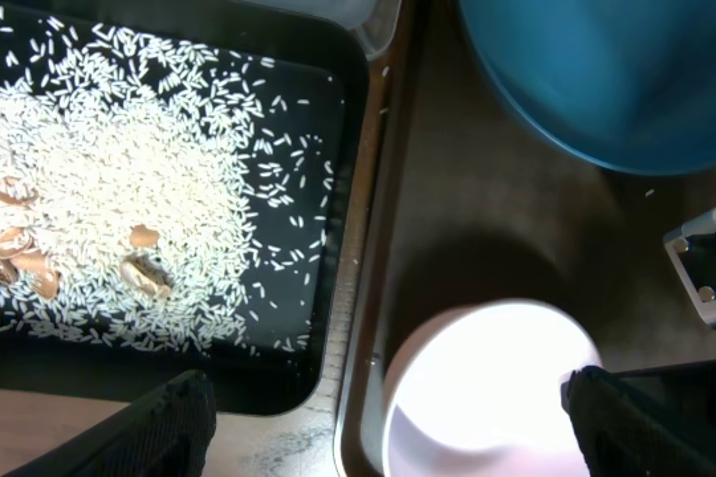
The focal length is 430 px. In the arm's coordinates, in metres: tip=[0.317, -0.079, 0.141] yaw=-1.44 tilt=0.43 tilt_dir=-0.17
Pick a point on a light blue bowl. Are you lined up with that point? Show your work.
Light blue bowl: pixel (655, 84)
Spot straight below the gripper: (351, 287)
Offset right in the picture ≈ 0.180 m
Offset up in the picture ≈ 0.120 m
Picture right, in the arm's axes = (cos(yaw), sin(yaw)) = (cos(-1.44), sin(-1.44)) = (0.130, -0.991)
Picture up, in the arm's axes = (-sin(yaw), cos(yaw)) = (0.991, 0.130)
Move = offset right × picture right + offset up × picture up = 0.180 × (0.130, -0.991) + 0.120 × (0.991, 0.130) = (0.142, -0.163) m
Target = tip + move = (0.317, -0.079) + (0.142, -0.163) = (0.459, -0.242) m
Distance to move = √(0.142² + (-0.163)²) = 0.216 m
Lined up (within 0.02 m)? 0.216 ≥ 0.02, so no
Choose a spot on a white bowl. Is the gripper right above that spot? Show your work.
White bowl: pixel (479, 423)
Spot straight below the gripper: (351, 287)
Offset right in the picture ≈ 0.074 m
Offset up in the picture ≈ -0.080 m
Picture right, in the arm's axes = (cos(yaw), sin(yaw)) = (cos(-1.44), sin(-1.44)) = (0.130, -0.991)
Picture up, in the arm's axes = (-sin(yaw), cos(yaw)) = (0.991, 0.130)
Move = offset right × picture right + offset up × picture up = 0.074 × (0.130, -0.991) + (-0.080) × (0.991, 0.130) = (-0.070, -0.084) m
Target = tip + move = (0.317, -0.079) + (-0.070, -0.084) = (0.247, -0.163) m
Distance to move = √((-0.070)² + (-0.084)²) = 0.109 m
Lined up (within 0.02 m)? 0.109 ≥ 0.02, so no
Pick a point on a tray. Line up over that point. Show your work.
Tray: pixel (263, 376)
Spot straight below the gripper: (351, 287)
Offset right in the picture ≈ -0.049 m
Offset up in the picture ≈ -0.049 m
Picture right, in the arm's axes = (cos(yaw), sin(yaw)) = (cos(-1.44), sin(-1.44)) = (0.130, -0.991)
Picture up, in the arm's axes = (-sin(yaw), cos(yaw)) = (0.991, 0.130)
Move = offset right × picture right + offset up × picture up = -0.049 × (0.130, -0.991) + (-0.049) × (0.991, 0.130) = (-0.055, 0.042) m
Target = tip + move = (0.317, -0.079) + (-0.055, 0.042) = (0.262, -0.037) m
Distance to move = √((-0.055)² + 0.042²) = 0.069 m
Lined up before moving (within 0.02 m)? 0.069 ≥ 0.02, so no
